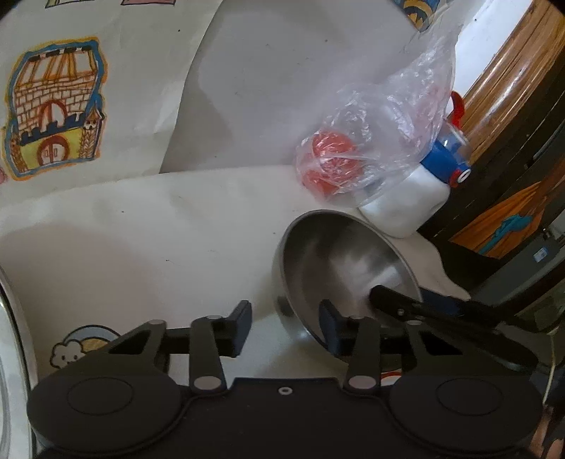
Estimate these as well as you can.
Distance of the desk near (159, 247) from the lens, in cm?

17.1 centimeters

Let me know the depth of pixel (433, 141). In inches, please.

8.6 inches

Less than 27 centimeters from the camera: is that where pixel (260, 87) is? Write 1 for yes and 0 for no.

1

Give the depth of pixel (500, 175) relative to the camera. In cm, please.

43.9 centimeters

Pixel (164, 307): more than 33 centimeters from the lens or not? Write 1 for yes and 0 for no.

0

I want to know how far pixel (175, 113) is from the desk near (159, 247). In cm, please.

10.2 centimeters

